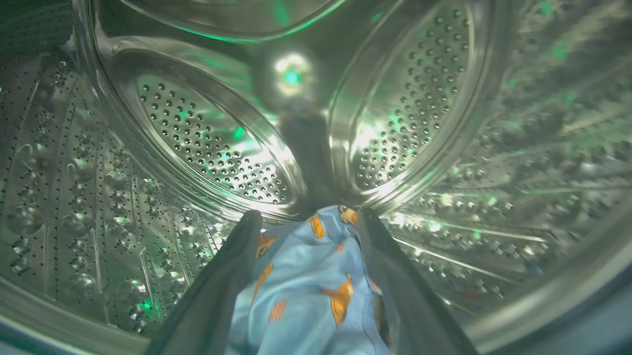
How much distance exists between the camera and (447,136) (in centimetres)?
32.8

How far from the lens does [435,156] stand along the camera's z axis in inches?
13.50

